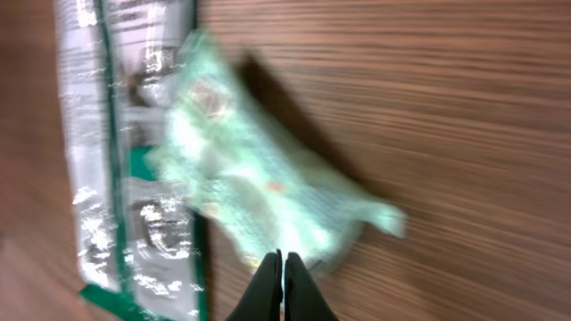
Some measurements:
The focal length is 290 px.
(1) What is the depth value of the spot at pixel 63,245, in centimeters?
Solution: 29.6 centimeters or so.
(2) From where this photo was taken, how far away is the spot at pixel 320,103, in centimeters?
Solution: That's 13.9 centimeters.
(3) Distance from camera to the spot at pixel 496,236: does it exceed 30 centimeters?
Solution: no
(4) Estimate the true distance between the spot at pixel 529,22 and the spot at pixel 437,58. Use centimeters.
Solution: roughly 2.9 centimeters
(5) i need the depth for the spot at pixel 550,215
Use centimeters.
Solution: Looks like 10.4 centimeters.
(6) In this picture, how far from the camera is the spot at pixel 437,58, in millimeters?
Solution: 113 millimeters, roughly.
